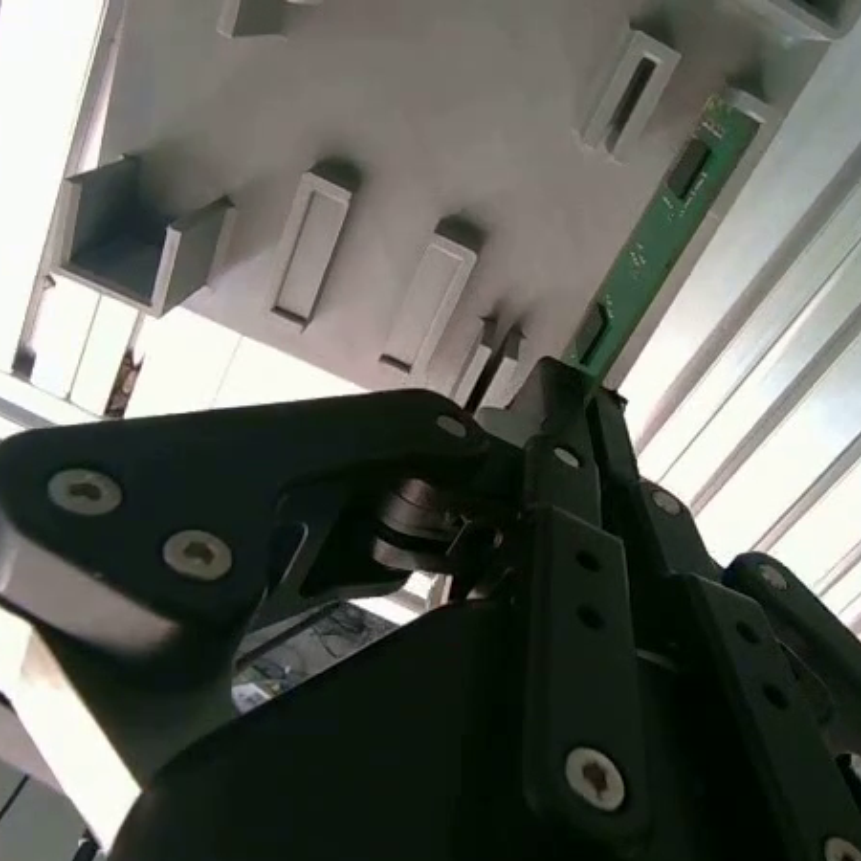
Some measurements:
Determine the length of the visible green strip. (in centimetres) It's about 6.3 cm long.
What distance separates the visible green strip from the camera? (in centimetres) Roughly 15.9 cm from the viewpoint.
